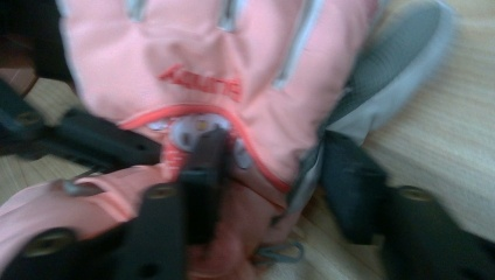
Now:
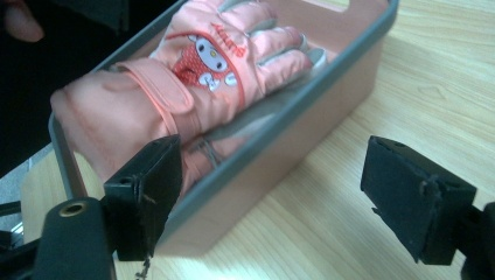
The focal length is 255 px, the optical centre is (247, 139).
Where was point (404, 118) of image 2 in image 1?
out of view
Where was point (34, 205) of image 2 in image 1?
out of view
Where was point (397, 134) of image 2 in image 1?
out of view
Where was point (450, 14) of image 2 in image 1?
out of view
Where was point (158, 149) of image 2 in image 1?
on the gripper
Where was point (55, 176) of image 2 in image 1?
out of view
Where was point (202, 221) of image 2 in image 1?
out of view
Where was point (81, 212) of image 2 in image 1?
on the gripper
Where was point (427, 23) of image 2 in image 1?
out of view
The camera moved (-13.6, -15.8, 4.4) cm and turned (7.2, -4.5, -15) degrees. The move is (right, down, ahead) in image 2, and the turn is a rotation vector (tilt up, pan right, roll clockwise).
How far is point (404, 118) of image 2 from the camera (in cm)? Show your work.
In image 1: out of view, so can't triangulate
Depth ≈ 21.3 cm
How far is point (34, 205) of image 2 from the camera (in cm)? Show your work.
In image 1: out of view, so can't triangulate
Depth ≈ 30.9 cm
